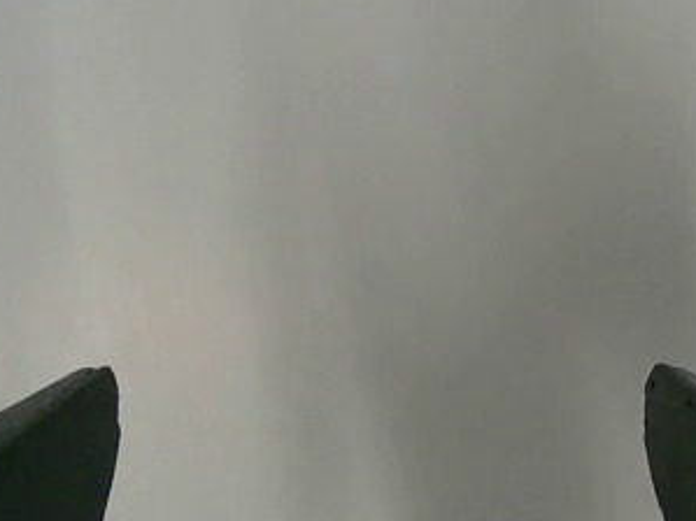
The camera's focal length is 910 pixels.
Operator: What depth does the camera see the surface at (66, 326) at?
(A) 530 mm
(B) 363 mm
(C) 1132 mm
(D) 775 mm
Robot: B
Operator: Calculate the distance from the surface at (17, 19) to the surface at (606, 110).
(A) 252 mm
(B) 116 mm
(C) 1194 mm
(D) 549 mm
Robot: A
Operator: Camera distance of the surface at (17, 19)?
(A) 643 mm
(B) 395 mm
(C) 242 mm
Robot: B
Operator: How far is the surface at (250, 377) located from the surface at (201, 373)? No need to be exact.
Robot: 21 mm
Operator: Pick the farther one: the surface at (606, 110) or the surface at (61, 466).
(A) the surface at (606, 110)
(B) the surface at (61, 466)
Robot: A
